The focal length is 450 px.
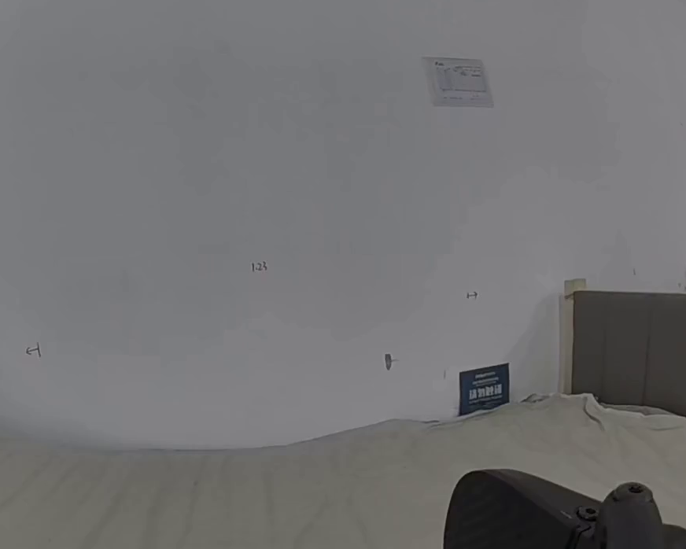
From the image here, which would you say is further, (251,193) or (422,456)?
(251,193)

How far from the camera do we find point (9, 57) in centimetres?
97.0

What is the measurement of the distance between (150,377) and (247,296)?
0.342 m

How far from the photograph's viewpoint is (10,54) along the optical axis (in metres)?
0.971

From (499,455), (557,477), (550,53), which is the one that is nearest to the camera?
(557,477)

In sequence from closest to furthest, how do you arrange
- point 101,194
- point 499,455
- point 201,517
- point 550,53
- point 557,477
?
point 201,517, point 557,477, point 499,455, point 101,194, point 550,53

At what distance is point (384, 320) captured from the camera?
49.09 inches

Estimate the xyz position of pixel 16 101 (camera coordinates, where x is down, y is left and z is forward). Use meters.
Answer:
(-0.522, 0.923, 0.982)

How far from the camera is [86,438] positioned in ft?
3.401

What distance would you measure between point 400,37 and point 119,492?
4.714 ft

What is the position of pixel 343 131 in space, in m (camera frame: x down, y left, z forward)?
(-0.397, -0.014, 1.223)

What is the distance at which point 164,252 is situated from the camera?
1.100 metres

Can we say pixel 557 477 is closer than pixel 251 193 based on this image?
Yes

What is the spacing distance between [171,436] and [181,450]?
0.246 feet

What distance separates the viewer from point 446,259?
4.253ft

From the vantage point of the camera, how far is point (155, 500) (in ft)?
2.445

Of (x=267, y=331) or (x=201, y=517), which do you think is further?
(x=267, y=331)

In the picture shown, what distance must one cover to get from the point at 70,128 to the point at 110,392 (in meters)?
0.762

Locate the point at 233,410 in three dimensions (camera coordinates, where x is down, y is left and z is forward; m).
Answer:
(0.368, 0.280, 1.139)

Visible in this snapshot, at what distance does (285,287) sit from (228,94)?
55.7 cm

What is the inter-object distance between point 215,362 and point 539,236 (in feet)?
3.481

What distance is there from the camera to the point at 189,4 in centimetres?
111.4

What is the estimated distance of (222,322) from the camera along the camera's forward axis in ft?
3.727
